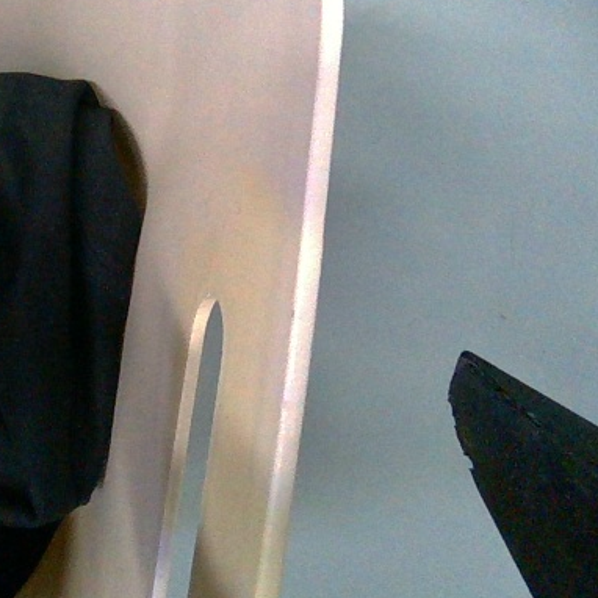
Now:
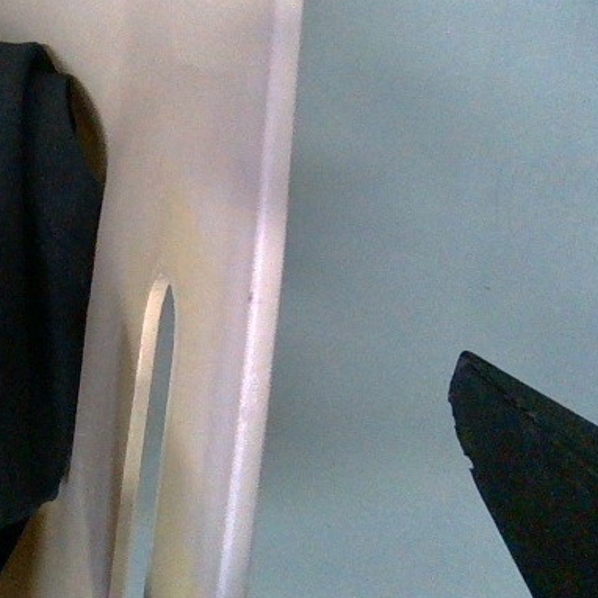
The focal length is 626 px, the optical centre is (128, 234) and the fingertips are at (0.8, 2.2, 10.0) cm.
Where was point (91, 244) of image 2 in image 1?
[130, 265]
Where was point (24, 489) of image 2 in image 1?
[64, 490]
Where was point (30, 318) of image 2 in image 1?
[73, 332]
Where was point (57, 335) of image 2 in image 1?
[97, 348]
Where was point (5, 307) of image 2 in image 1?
[52, 321]
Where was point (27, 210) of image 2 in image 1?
[74, 232]
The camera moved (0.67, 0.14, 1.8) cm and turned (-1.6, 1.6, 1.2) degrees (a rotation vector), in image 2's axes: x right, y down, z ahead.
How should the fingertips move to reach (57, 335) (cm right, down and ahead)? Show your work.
Same point in image 1: (97, 348)
Lens distortion: small
Corrected for the turn = (97, 348) rotated by (1.6, -1.6, -1.2) degrees = (82, 331)
Shift in x = 82 - 57 = 25 px
Pixels from centre = 82 - 128 = -46 px
Depth = (focal length * move right - pixels from centre * move ahead) / shift = (626 * 0.67 - (-46) * 1.8) / 25 = (419.42 - (-82.8)) / 25 = 502.22 / 25 = 20.1 cm
Right of the camera = (x - centre x) * depth / focal length = (57 - 128) * 20.1 / 626 = -2.3 cm
Down from the camera = (y - centre y) * depth / focal length = (335 - 234) * 20.1 / 626 = 3.2 cm
Offset = (right, down, depth) - fingertips = (-2.3, 3.2, 20.1) - (0.8, 2.2, 10.0) = (-3.1, 1.0, 10.1) cm
Between the fingers? no
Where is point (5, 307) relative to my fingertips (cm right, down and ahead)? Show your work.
Same point in image 1: (52, 321)
Lens distortion: small
Corrected for the turn = (52, 321) rotated by (1.6, -1.6, -1.2) degrees = (36, 305)
Shift in x = 36 - 5 = 31 px
Pixels from centre = 36 - 128 = -92 px
Depth = (focal length * move right - pixels from centre * move ahead) / shift = (626 * 0.67 - (-92) * 1.8) / 31 = (419.42 - (-165.6)) / 31 = 585.02 / 31 = 18.9 cm
Right of the camera = (x - centre x) * depth / focal length = (5 - 128) * 18.9 / 626 = -3.7 cm
Down from the camera = (y - centre y) * depth / focal length = (307 - 234) * 18.9 / 626 = 2.2 cm
Offset = (right, down, depth) - fingertips = (-3.7, 2.2, 18.9) - (0.8, 2.2, 10.0) = (-4.5, 0.0, 8.9) cm
Between the fingers? no
